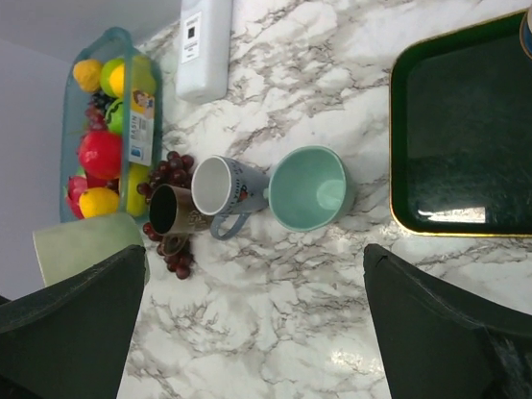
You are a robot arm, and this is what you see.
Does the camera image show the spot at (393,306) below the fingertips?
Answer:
Yes.
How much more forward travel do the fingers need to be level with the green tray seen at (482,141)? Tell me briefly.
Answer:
The green tray: 17.2 centimetres.
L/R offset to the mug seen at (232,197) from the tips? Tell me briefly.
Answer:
Something like 3.2 centimetres to the left.
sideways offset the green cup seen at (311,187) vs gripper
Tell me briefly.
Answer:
5.7 centimetres to the right.
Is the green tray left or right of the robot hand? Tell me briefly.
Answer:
I'd say right.
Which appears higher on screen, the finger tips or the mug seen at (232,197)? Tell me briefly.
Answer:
In the image, the mug seen at (232,197) appears higher than the finger tips.
